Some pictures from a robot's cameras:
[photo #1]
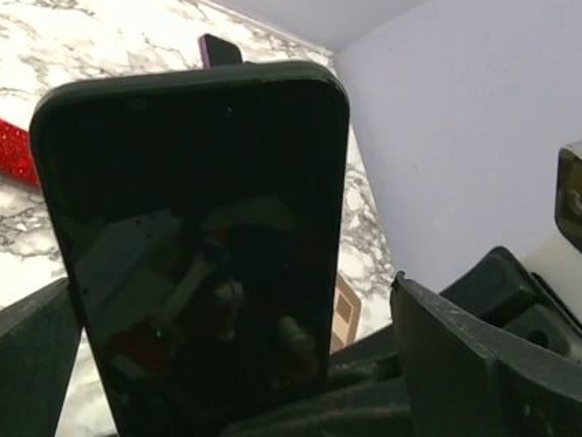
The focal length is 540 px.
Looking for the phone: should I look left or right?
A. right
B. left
B
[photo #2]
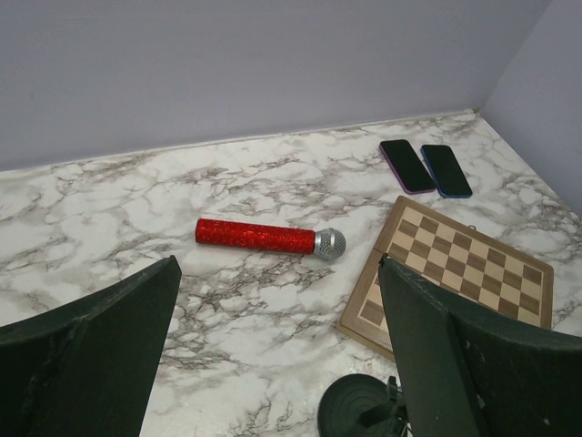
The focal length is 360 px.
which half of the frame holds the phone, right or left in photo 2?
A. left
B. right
B
